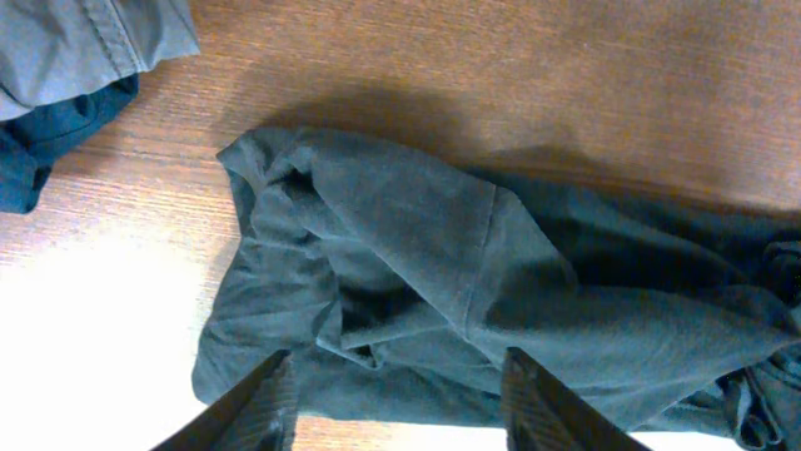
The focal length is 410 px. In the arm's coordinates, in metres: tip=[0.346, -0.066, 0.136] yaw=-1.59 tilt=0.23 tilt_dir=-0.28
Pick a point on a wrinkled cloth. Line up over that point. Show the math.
Wrinkled cloth: pixel (416, 264)
Going straight down, the gripper lands at: (388, 258)
Gap right in the picture: about 0.012 m
Gap up in the picture: about -0.003 m
Picture right, in the arm's axes = (cos(yaw), sin(yaw)) = (cos(-1.59), sin(-1.59)) = (-0.019, -1.000)
Picture up, in the arm's axes = (-sin(yaw), cos(yaw)) = (1.000, -0.019)
Move = gap right * picture right + gap up * picture up = 0.012 * (-0.019, -1.000) + (-0.003) * (1.000, -0.019) = (-0.003, -0.012) m
Target = tip + move = (0.346, -0.066) + (-0.003, -0.012) = (0.343, -0.078) m
Length of the move = sqrt((-0.003)^2 + (-0.012)^2) = 0.012 m
Lined up already (within 0.02 m)? 0.012 < 0.02, so yes
